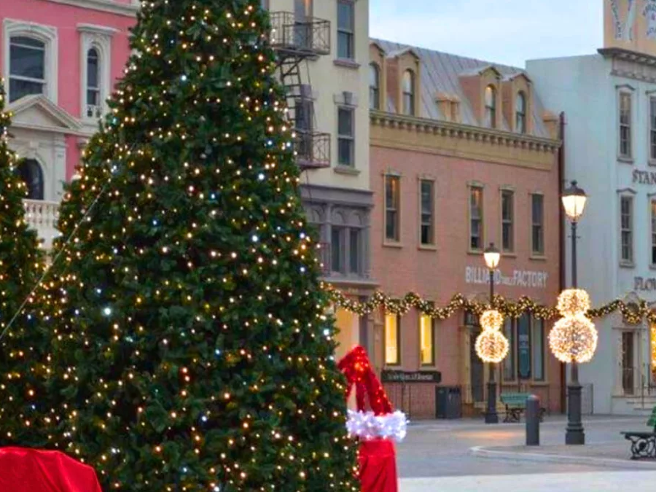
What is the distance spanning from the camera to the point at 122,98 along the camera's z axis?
13.4m

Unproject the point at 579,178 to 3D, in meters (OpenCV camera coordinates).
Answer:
(7.82, -2.09, 61.27)

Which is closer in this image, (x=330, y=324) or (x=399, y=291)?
(x=330, y=324)

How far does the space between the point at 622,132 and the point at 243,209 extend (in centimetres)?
4975

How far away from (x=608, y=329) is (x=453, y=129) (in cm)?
899

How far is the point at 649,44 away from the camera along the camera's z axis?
62900mm

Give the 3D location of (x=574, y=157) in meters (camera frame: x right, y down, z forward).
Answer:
(7.71, -2.76, 61.52)

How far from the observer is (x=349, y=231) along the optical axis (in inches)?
2062

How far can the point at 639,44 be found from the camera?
6231 cm

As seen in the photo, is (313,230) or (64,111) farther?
(64,111)

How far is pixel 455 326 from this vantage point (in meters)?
56.5

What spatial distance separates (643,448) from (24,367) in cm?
1972

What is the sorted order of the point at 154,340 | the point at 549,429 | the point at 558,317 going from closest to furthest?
1. the point at 154,340
2. the point at 549,429
3. the point at 558,317

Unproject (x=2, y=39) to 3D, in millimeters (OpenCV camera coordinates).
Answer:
(-6966, -4415, 42259)

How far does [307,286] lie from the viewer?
13338 millimetres

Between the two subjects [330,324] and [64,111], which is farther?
[64,111]

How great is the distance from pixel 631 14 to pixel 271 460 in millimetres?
50799

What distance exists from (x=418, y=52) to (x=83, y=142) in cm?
1597

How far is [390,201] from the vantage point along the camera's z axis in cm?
5464

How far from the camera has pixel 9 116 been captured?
1737 centimetres

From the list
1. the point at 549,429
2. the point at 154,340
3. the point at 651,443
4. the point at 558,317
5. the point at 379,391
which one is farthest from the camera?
the point at 558,317

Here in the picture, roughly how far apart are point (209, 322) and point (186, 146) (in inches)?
46.5

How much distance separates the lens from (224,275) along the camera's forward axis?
12953 millimetres
